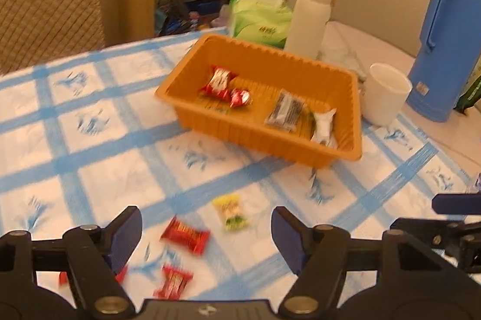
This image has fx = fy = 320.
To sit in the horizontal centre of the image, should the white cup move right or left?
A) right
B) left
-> B
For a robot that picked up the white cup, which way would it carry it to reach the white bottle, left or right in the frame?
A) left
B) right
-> A
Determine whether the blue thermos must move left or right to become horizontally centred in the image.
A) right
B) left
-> B
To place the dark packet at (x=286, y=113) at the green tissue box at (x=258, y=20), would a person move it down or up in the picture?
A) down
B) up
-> B
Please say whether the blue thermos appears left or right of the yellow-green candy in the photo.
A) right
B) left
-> A
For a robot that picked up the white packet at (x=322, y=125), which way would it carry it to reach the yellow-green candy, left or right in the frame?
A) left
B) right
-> A
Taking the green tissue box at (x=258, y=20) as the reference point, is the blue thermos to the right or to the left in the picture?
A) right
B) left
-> A
